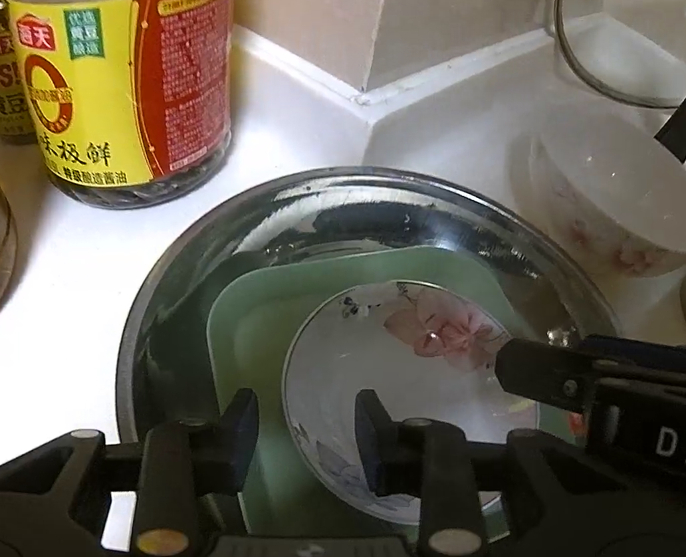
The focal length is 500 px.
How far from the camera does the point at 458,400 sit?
0.663ft

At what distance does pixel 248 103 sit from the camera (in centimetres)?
29.1

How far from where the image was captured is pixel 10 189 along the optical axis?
9.43 inches

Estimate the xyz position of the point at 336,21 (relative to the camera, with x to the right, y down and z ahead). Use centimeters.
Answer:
(-0.2, -12.8, 22.6)

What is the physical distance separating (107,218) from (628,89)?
0.54 meters

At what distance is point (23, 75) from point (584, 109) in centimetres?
31.7

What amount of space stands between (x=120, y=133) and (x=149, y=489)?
6.98 inches

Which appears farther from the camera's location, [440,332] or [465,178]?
[465,178]

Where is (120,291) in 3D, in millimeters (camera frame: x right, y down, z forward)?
(-104, 6, 217)

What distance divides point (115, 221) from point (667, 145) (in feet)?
1.53

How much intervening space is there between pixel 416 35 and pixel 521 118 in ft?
0.56

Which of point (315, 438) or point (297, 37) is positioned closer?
point (315, 438)

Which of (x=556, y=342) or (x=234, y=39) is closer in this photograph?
(x=556, y=342)

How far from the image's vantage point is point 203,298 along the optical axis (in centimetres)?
19.5

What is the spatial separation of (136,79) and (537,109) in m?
0.33

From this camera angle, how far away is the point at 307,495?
168 millimetres

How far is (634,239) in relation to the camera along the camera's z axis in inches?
8.30

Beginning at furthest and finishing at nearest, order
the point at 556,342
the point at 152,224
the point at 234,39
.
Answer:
the point at 234,39, the point at 152,224, the point at 556,342

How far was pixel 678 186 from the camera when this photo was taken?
26.1 centimetres

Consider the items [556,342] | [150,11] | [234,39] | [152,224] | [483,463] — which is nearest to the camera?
[483,463]

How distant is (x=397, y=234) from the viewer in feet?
0.78

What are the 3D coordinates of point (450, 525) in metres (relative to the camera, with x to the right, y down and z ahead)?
(0.016, 0.036, 0.065)

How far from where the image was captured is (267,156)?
28.8cm
